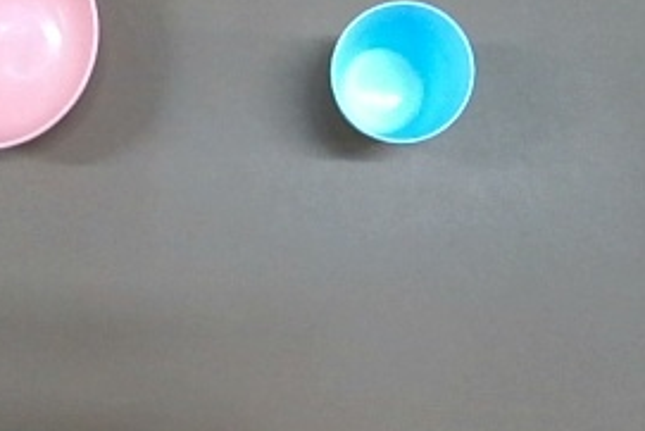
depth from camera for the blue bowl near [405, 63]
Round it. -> 56 centimetres
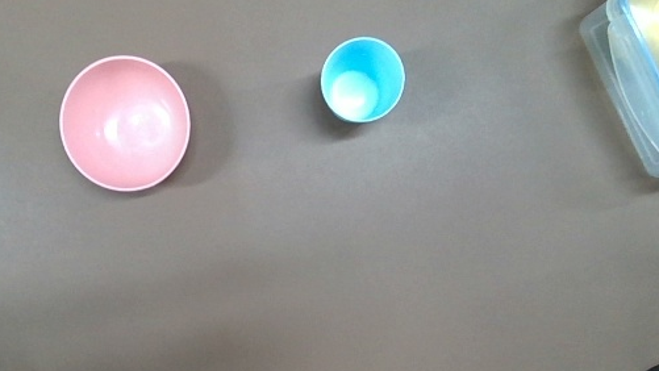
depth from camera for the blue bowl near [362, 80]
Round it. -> 53 centimetres
